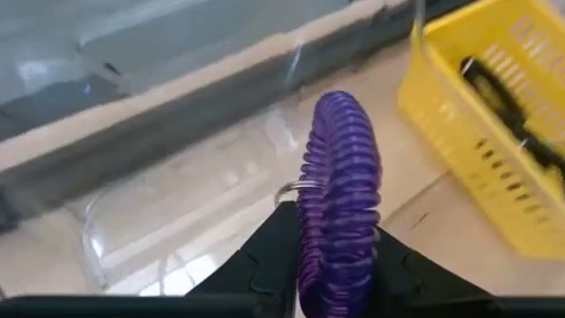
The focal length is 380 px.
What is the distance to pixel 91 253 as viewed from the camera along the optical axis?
17.9cm

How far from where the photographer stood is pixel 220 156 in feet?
0.696

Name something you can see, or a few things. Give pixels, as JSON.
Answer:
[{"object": "purple spring keychain", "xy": [339, 175]}]

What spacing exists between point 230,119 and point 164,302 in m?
0.189

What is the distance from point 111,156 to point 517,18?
0.274m

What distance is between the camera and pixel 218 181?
206 millimetres

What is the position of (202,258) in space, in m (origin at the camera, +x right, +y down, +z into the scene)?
(-0.040, 0.050, 0.188)

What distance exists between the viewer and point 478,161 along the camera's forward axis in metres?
0.216

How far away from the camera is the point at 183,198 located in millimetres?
199

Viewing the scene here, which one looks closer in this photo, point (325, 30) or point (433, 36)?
point (433, 36)

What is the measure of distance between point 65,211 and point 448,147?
216mm

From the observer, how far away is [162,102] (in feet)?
0.646

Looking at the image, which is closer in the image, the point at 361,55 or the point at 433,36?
the point at 433,36

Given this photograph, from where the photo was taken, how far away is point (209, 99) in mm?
209

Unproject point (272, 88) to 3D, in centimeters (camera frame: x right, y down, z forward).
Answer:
(-0.6, -4.3, 22.9)

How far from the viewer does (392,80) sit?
26.5 centimetres

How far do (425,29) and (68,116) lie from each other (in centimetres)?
19.5

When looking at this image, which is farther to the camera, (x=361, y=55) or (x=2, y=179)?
(x=361, y=55)
